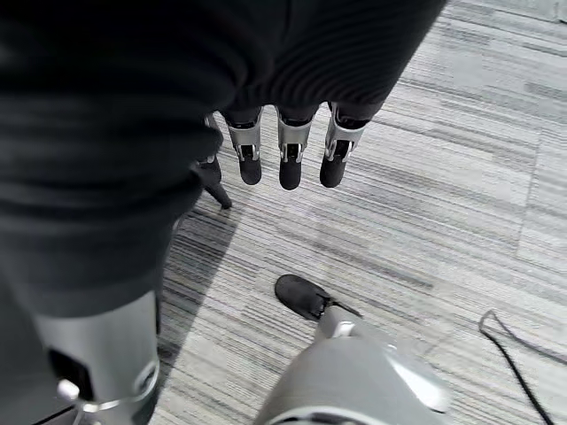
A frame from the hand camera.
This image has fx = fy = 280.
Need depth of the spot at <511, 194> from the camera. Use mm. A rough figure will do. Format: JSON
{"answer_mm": 560}
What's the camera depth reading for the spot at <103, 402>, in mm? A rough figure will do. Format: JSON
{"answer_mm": 82}
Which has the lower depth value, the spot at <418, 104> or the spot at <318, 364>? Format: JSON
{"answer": "spot at <318, 364>"}
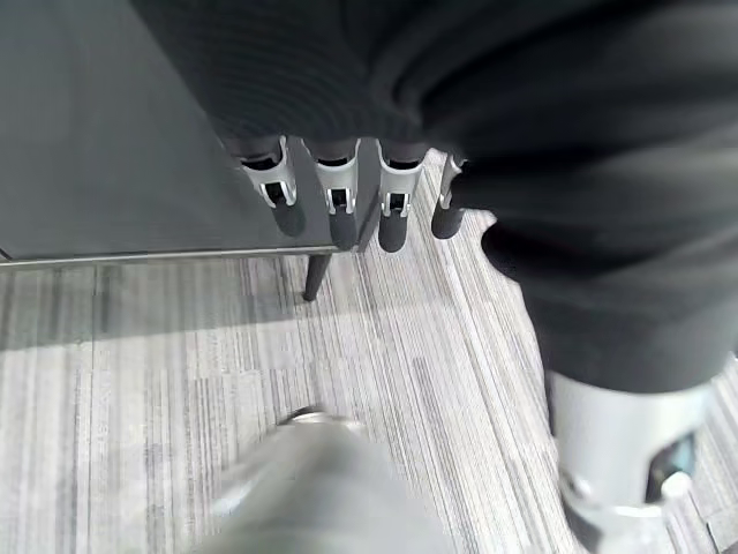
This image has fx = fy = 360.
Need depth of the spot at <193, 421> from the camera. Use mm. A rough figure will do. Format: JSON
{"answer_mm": 556}
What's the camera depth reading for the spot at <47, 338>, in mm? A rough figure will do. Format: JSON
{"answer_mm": 559}
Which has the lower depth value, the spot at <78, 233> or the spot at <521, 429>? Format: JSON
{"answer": "spot at <78, 233>"}
